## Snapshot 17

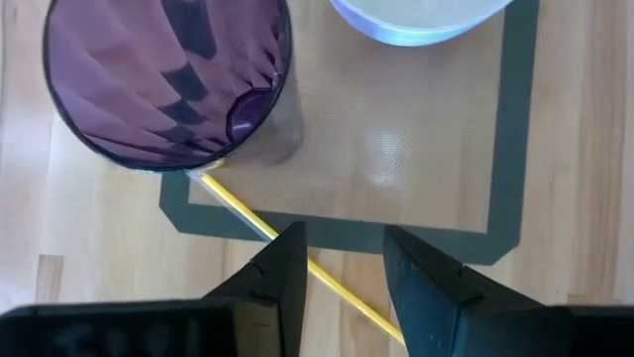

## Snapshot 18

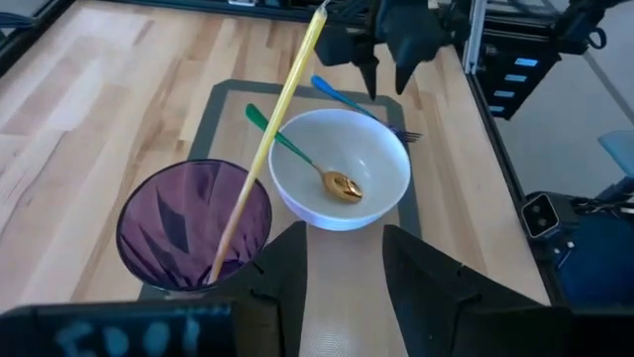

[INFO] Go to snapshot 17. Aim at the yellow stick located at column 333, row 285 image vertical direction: Down
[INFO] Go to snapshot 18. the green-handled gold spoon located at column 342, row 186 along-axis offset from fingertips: 28.4 centimeters
